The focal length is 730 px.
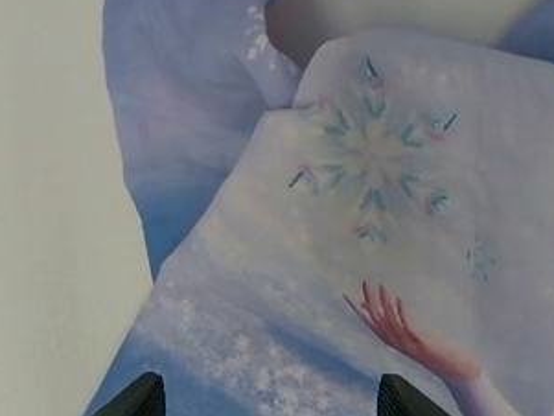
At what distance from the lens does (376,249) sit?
0.795ft

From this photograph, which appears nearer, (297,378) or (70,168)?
(297,378)

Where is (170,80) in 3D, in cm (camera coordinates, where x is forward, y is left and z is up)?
(34.5, 4.9, 5.8)

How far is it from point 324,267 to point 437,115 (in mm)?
66

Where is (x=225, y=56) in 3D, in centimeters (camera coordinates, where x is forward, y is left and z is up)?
(27.0, 1.8, 5.4)

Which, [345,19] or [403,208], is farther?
[345,19]

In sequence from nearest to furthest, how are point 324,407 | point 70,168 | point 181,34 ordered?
point 181,34 → point 324,407 → point 70,168

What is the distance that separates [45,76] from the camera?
1.276 ft

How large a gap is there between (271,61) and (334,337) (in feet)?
0.355

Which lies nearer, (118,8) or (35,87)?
(118,8)

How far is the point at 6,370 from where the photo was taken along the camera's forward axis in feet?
1.354

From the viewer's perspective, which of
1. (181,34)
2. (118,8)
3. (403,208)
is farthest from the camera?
(118,8)

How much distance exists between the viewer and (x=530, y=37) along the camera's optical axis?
289 mm

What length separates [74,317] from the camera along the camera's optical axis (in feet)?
1.283

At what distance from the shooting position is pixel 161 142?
14.26 inches

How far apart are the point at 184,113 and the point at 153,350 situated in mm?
120

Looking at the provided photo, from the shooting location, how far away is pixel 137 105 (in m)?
0.365

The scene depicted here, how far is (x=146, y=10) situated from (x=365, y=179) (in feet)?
0.487

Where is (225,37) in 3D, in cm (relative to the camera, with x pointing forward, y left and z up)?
(26.9, 1.8, 6.0)

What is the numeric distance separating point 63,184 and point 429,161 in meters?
0.217

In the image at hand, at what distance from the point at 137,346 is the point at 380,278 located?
0.172m

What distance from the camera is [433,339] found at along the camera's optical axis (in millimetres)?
247

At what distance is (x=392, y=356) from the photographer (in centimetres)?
26.4
